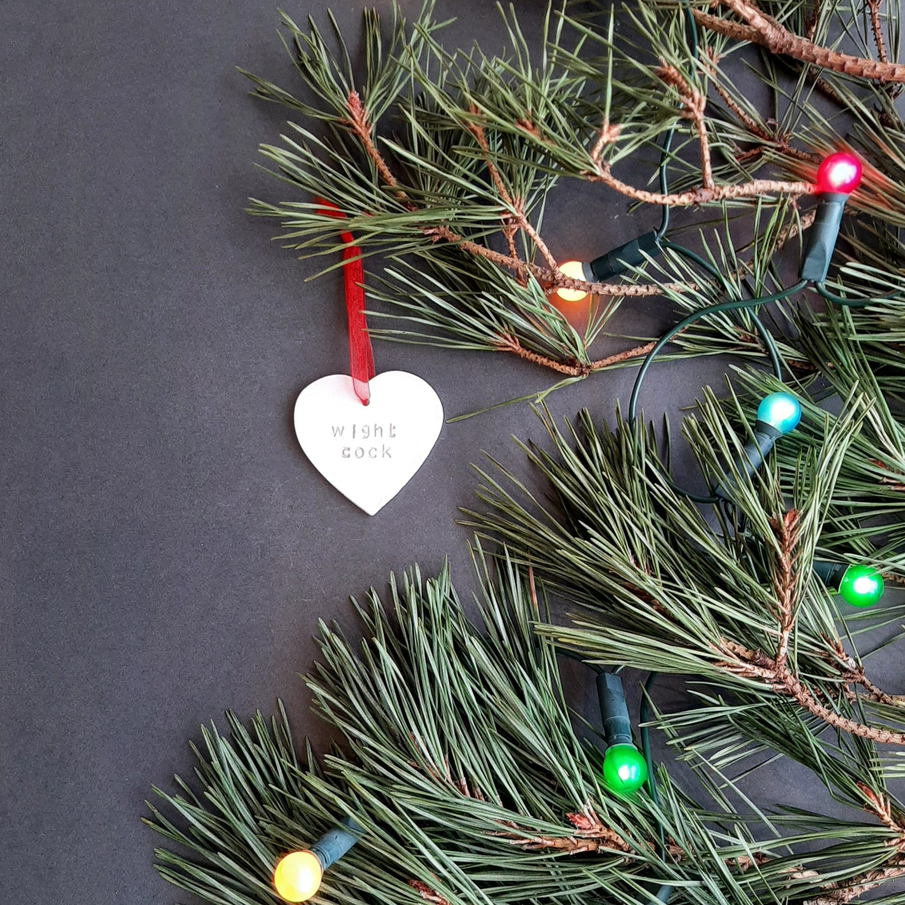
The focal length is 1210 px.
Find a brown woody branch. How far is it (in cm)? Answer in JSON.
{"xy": [471, 246], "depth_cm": 48.3}
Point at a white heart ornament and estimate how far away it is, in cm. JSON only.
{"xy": [367, 433], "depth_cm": 52.5}
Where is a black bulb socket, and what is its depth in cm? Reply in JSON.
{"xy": [823, 236], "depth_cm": 44.6}
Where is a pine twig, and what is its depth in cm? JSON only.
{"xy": [703, 190], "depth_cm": 42.7}
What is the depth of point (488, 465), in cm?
53.0
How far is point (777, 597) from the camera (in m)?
0.436
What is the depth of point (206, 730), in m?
0.507
